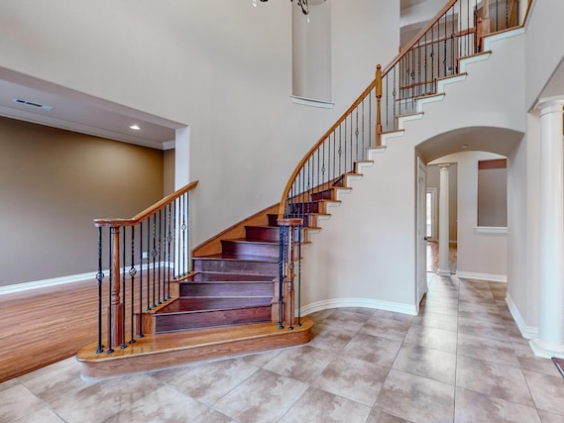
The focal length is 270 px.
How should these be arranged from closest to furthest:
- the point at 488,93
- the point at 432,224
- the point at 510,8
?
the point at 488,93
the point at 510,8
the point at 432,224

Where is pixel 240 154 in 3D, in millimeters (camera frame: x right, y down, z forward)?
(-586, -828, 3918)

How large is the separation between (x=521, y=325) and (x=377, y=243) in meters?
1.65

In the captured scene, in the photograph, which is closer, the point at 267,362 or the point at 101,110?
the point at 267,362

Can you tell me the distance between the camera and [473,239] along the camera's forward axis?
15.9 ft

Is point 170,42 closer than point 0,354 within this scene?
No

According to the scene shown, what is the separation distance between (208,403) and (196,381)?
0.29 meters

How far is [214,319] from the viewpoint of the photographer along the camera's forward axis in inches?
104

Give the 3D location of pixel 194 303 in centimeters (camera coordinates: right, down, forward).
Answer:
(-88, 94, 281)

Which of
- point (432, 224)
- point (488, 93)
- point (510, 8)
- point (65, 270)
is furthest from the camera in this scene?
point (432, 224)

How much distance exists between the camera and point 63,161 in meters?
4.79

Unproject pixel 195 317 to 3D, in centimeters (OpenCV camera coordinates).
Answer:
(-81, 101, 261)

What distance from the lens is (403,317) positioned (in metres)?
3.13

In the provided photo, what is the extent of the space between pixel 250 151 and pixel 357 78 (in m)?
2.61

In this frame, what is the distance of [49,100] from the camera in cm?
385

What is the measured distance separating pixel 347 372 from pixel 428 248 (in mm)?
8328

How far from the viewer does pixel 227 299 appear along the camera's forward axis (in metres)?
2.82

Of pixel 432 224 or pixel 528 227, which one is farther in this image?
pixel 432 224

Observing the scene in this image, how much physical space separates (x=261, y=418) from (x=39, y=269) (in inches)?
185

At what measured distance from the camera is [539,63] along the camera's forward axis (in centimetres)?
213

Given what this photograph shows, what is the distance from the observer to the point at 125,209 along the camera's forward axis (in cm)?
556

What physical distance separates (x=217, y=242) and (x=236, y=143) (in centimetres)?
142

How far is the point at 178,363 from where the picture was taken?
2.23m
